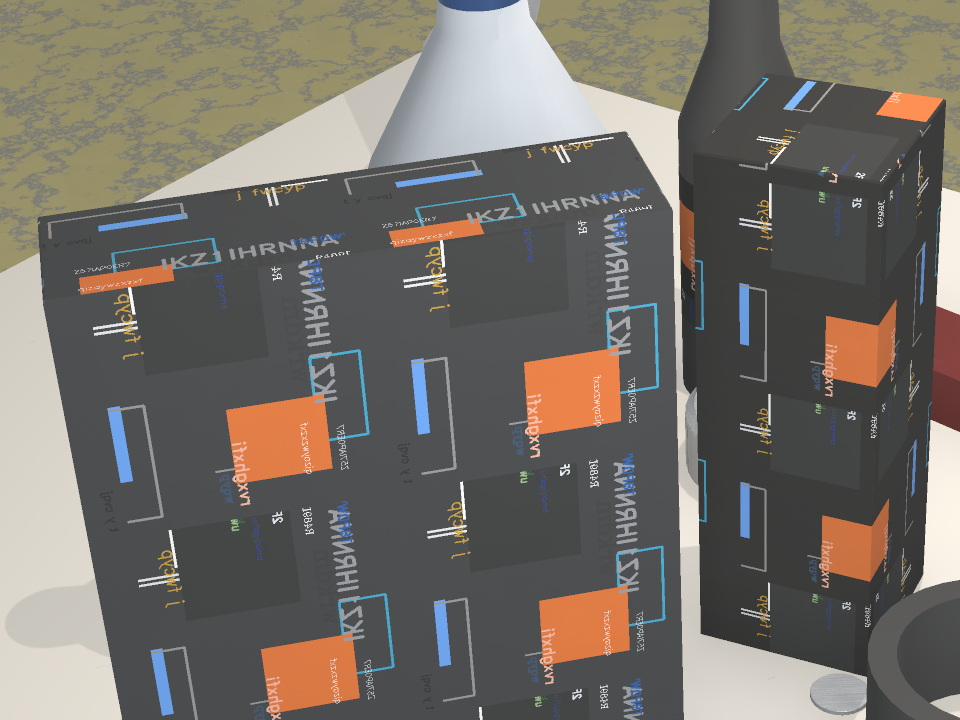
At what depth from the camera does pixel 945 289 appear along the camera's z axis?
115.6cm

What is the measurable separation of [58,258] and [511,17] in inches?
6.98

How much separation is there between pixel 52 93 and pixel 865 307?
7.698ft

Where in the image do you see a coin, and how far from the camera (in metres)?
(839, 694), 0.890 metres

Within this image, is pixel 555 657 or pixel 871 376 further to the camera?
pixel 871 376

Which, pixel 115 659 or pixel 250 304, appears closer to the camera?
pixel 250 304

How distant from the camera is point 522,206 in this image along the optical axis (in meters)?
0.687

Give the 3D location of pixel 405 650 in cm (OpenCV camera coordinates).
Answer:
(-2.5, 9.6, 74.6)

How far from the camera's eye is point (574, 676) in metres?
0.766

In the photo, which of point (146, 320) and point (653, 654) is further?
point (653, 654)

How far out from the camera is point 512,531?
730 millimetres

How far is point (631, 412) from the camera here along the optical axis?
28.17 inches

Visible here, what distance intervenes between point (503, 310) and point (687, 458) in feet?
1.151

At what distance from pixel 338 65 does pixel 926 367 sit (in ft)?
7.281

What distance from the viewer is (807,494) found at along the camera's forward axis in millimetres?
868

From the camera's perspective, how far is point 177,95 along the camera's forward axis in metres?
2.993

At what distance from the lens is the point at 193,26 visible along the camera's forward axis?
3.190m

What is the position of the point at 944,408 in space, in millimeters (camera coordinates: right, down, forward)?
(215, 22, 1046)
